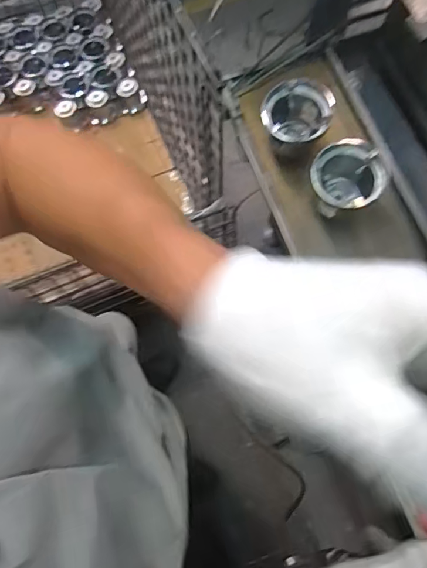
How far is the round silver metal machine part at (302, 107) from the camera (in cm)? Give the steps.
Opposite edges: (260, 111), (333, 111)
Real size: about 10.4 cm
Apparent size = 333 - 260 = 73 px
Focal length: about 440 px
Depth = focal length * real size / apparent size = 440 * 10.4 / 73 = 62.7 cm
